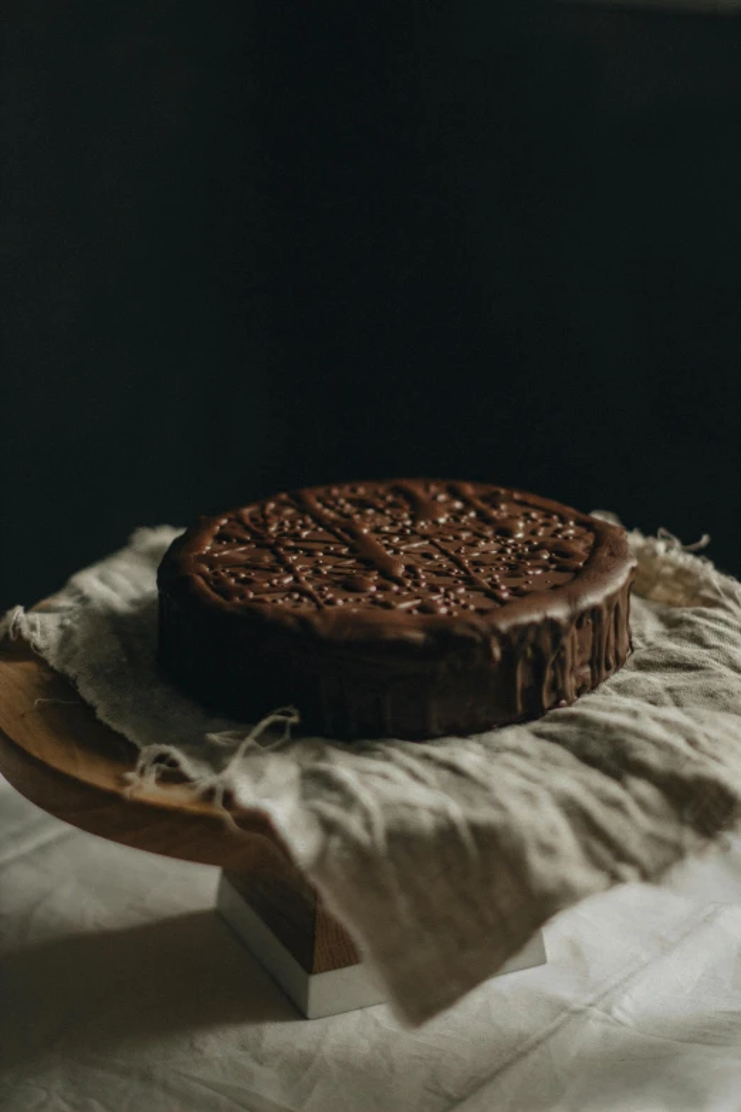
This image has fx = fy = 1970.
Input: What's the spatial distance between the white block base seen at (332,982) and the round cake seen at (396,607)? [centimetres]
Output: 17.9 cm.
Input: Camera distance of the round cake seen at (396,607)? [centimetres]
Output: 83.3 cm.
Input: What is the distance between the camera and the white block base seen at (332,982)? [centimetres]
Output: 88.2 cm.
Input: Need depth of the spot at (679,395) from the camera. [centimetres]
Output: 118.3 cm.
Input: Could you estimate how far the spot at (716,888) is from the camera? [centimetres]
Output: 88.0 cm.
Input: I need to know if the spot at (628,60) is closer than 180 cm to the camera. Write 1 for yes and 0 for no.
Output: 1
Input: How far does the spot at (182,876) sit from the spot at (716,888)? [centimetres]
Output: 27.7 cm.
